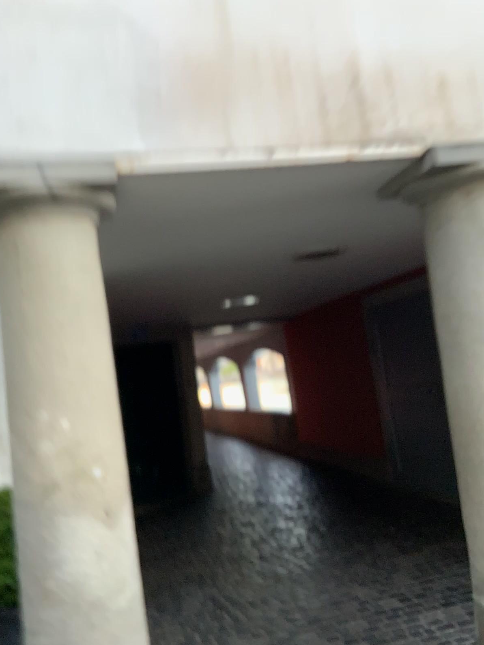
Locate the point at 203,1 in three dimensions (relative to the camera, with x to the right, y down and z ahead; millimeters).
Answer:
(-136, -1158, 2356)

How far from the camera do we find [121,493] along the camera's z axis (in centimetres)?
217

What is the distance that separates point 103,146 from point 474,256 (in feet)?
4.81

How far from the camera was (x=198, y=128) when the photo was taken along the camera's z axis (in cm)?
230

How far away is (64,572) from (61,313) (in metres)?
0.81

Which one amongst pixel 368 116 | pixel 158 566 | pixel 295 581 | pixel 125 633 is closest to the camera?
pixel 125 633

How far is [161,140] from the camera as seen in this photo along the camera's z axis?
2.25 meters

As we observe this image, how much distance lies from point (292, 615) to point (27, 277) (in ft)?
8.21

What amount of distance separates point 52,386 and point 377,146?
1463mm

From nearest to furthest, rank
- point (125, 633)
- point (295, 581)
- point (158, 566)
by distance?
1. point (125, 633)
2. point (295, 581)
3. point (158, 566)

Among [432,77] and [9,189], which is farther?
[432,77]

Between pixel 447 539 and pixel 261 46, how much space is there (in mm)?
3684

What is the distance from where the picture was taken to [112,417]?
222 centimetres

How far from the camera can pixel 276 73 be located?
7.85 feet

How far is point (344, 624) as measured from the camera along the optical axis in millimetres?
3428

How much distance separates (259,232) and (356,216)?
0.56 m

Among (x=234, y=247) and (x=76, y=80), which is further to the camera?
(x=234, y=247)

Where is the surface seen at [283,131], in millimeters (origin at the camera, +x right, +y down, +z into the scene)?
(150, -695, 2383)

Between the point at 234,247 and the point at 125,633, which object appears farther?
the point at 234,247

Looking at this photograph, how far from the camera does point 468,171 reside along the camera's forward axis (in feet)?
8.37

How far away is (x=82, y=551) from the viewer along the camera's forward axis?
81.4 inches

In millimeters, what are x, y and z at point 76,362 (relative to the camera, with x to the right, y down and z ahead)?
(-540, 131, 2136)

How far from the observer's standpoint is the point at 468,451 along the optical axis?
2.62 meters
